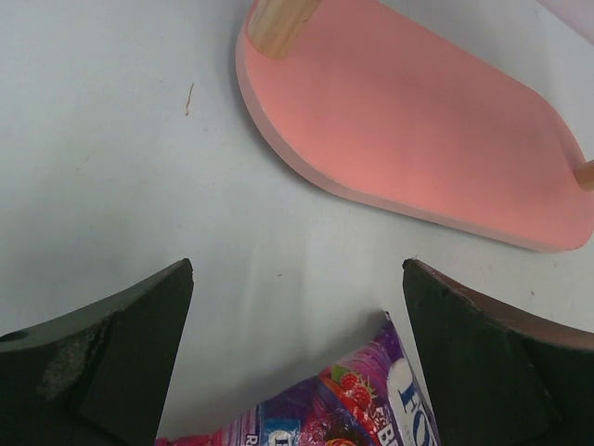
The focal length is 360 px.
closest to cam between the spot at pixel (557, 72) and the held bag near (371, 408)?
the held bag near (371, 408)

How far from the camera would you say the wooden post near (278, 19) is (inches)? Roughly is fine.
about 8 inches

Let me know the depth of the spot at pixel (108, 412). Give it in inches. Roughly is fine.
about 3 inches

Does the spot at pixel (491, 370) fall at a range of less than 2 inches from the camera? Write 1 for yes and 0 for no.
0

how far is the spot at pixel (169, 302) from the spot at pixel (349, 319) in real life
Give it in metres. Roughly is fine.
about 0.14 metres

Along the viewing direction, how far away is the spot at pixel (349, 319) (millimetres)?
about 232 millimetres

